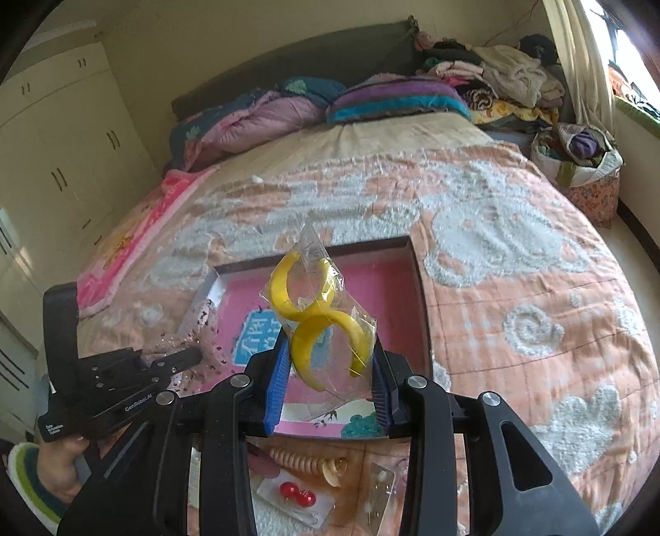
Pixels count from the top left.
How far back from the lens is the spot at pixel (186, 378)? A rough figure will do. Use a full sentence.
The distance between the camera and the spot at pixel (186, 378) comes out to 21 cm.
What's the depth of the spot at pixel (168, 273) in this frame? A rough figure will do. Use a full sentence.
Looking through the camera, the spot at pixel (168, 273) is about 48 cm away.
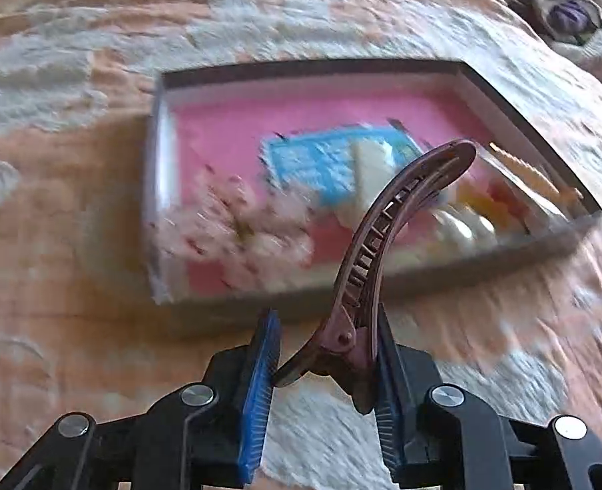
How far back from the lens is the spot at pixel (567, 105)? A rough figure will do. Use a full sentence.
The distance between the camera and the spot at pixel (567, 105) comes out to 42 cm.
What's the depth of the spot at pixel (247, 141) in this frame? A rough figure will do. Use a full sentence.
Looking through the camera, the spot at pixel (247, 141) is about 31 cm away.
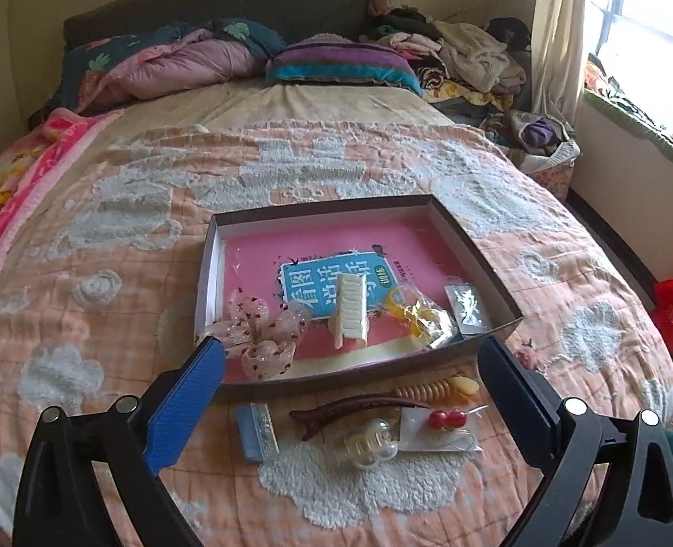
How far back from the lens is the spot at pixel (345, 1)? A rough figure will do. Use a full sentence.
The distance between the camera and the spot at pixel (345, 1) comes out to 138 cm.
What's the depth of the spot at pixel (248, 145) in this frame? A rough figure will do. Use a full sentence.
Looking through the camera, the spot at pixel (248, 145) is about 58 cm away.
